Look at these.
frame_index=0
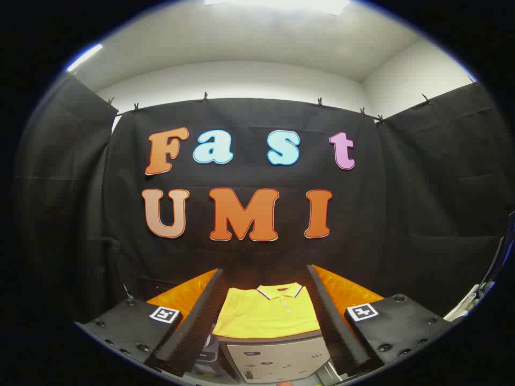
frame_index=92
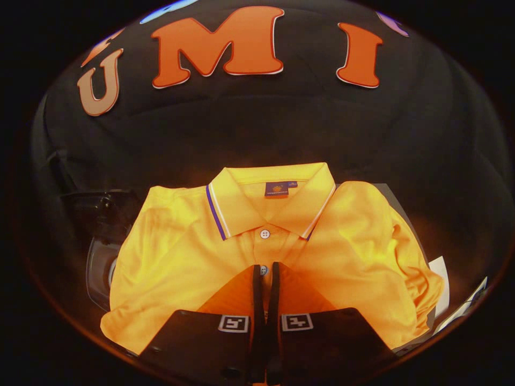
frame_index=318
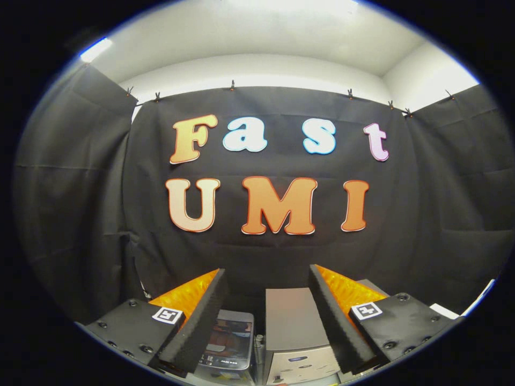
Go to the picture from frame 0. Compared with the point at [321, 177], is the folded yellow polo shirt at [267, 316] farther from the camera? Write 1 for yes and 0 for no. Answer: 0
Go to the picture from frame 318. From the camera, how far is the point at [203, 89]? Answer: That's 105.1 centimeters.
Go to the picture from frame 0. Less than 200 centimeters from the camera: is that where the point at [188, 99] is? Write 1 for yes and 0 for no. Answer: 1
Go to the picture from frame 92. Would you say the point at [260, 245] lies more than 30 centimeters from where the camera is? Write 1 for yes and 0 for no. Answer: 0
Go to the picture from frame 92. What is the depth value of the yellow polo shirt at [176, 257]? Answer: Estimated at 16.8 centimeters.
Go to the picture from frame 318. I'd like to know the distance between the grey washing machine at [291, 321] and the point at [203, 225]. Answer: About 71.8 centimeters.
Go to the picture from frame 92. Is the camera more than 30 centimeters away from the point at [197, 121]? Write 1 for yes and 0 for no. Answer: 1
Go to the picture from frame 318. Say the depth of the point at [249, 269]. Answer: I'd estimate 88.6 centimeters.
